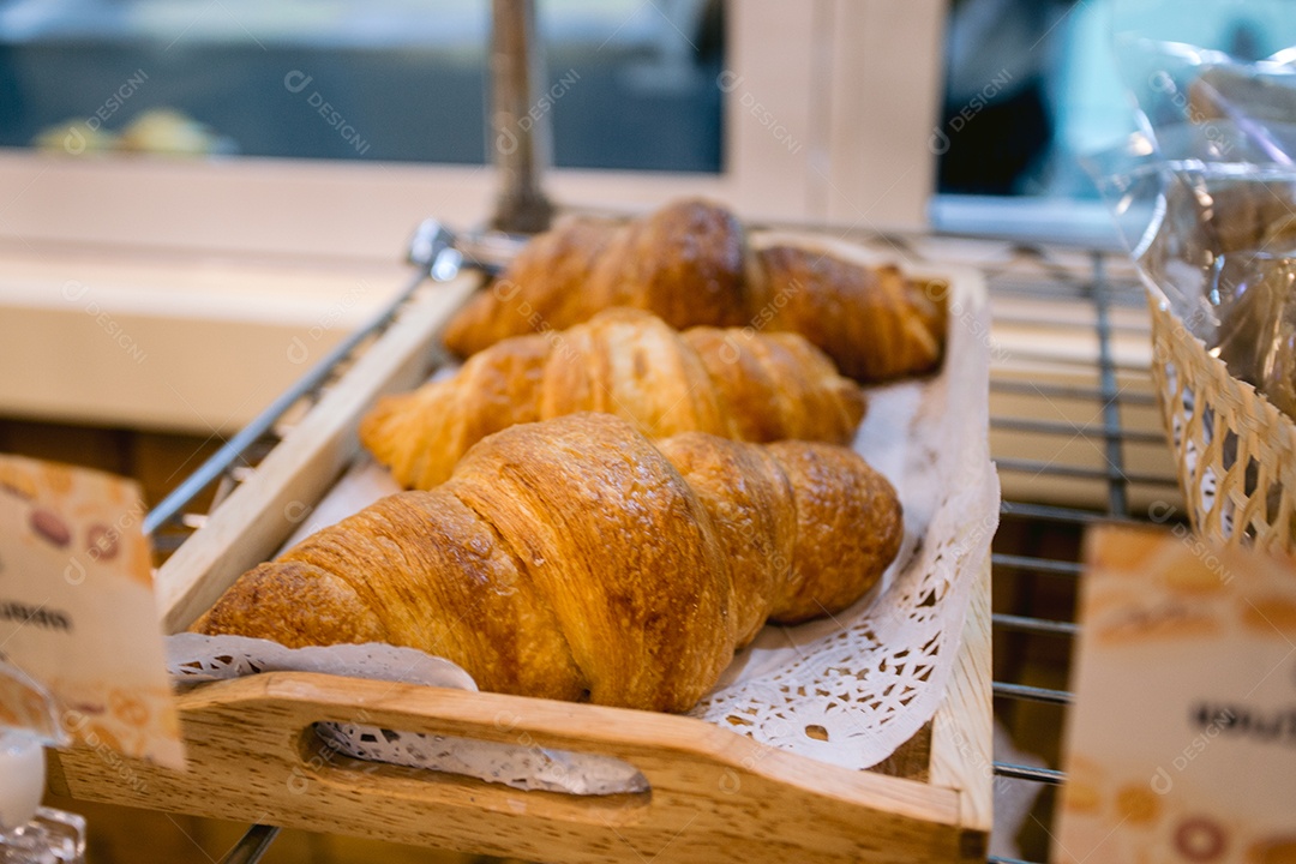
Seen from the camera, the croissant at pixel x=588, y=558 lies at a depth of 36.5 centimetres.
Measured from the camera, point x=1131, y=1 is 48.4 centimetres away.
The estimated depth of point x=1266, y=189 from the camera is 41.7 centimetres.
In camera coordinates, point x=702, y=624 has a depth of 36.8 centimetres.
